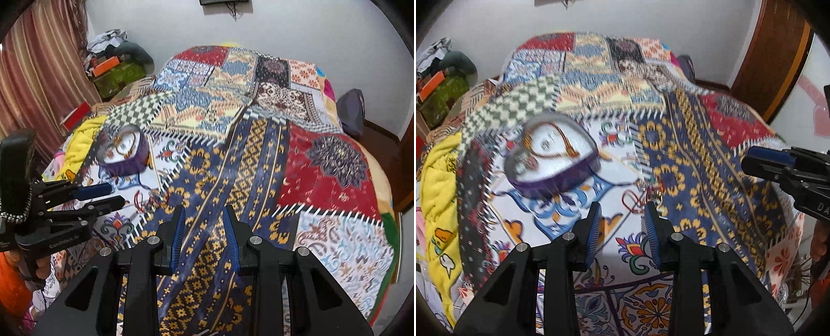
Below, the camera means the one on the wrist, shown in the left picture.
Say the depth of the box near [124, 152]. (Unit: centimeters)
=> 25.5
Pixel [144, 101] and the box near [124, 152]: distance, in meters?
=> 0.166
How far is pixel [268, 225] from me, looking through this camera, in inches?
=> 6.1
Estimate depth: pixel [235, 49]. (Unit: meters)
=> 0.591
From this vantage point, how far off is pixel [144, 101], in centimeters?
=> 34.8
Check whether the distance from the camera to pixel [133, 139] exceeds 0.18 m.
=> Yes
